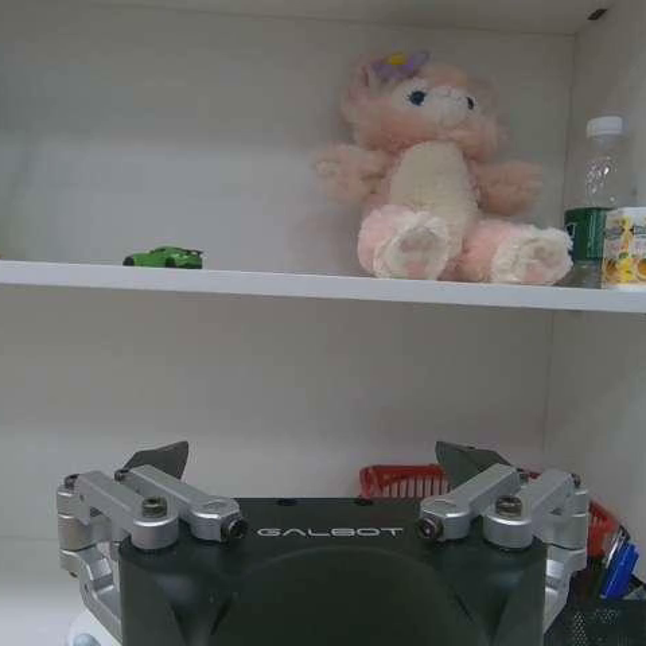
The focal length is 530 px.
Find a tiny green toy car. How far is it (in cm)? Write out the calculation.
Location: (166, 256)
Edges: (128, 255), (201, 258)
Apparent size = √((201 - 128)² + (258 - 255)²) = 73 px
Real size ≈ 7.3 cm
Depth = focal length × real size / apparent size = 530 × 7.3 / 73 = 53.0 cm
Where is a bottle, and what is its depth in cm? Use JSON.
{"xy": [602, 191], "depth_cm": 52.9}
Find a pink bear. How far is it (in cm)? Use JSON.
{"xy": [425, 185], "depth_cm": 54.3}
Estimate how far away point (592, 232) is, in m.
0.530
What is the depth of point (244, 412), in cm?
68.0
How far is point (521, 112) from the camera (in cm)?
66.3
